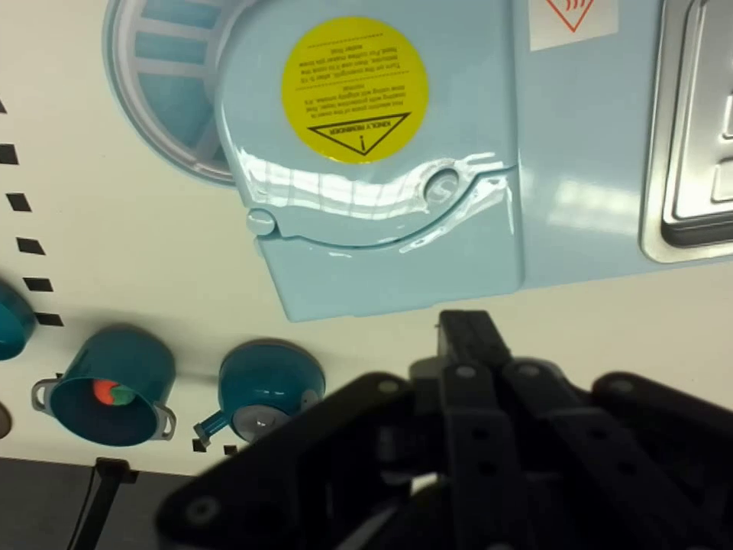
Question: How far would I have to move to get from the round knob at pixel (261, 221) to the yellow warning sticker at pixel (356, 90) in a straight line?
Answer: Approx. 8.4 cm.

Question: How far would I have to move to get from the spot at (196, 511) to the spot at (598, 283) in a straight line?
Answer: Approx. 54.3 cm.

Question: How far would I have to move to get from the spot at (596, 479) to the spot at (256, 121) in a straight line?
Answer: Approx. 21.5 cm.

